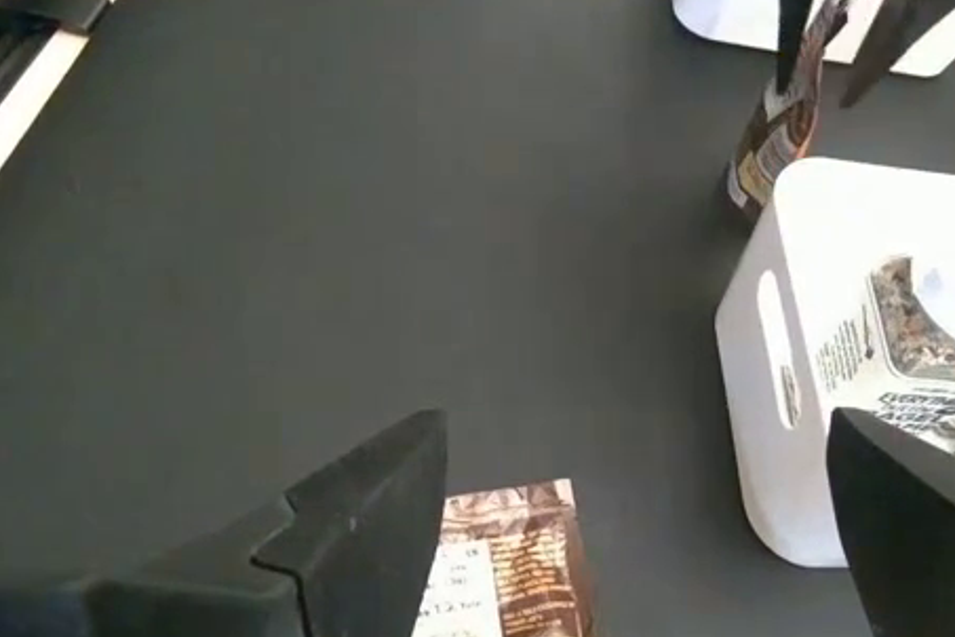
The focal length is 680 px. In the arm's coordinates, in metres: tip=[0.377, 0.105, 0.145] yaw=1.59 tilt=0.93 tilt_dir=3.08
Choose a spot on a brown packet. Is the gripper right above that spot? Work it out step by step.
Brown packet: pixel (492, 593)
Going straight down, the gripper lands at: (539, 604)
Error right in the picture ≈ -0.017 m
Error up in the picture ≈ 0.003 m
Picture right, in the arm's axes = (cos(yaw), sin(yaw)) = (cos(1.59), sin(1.59)) = (-0.019, 1.000)
Picture up, in the arm's axes = (-sin(yaw), cos(yaw)) = (-1.000, -0.019)
Move = error right × picture right + error up × picture up = -0.017 × (-0.019, 1.000) + 0.003 × (-1.000, -0.019) = (-0.003, -0.017) m
Goal = tip + move = (0.377, 0.105) + (-0.003, -0.017) = (0.374, 0.088) m
Length of the move = √((-0.003)² + (-0.017)²) = 0.017 m
Lined up (within 0.02 m)? 0.017 < 0.02, so yes
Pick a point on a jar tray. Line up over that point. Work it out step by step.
Jar tray: pixel (808, 484)
Going straight down, the gripper lands at: (539, 604)
Error right in the picture ≈ 0.079 m
Error up in the picture ≈ 0.027 m
Picture right, in the arm's axes = (cos(yaw), sin(yaw)) = (cos(1.59), sin(1.59)) = (-0.019, 1.000)
Picture up, in the arm's axes = (-sin(yaw), cos(yaw)) = (-1.000, -0.019)
Move = error right × picture right + error up × picture up = 0.079 × (-0.019, 1.000) + 0.027 × (-1.000, -0.019) = (-0.029, 0.078) m
Goal = tip + move = (0.377, 0.105) + (-0.029, 0.078) = (0.348, 0.183) m
Length of the move = √((-0.029)² + 0.078²) = 0.083 m
Lined up to begin with (within 0.02 m)? 0.083 ≥ 0.02, so no
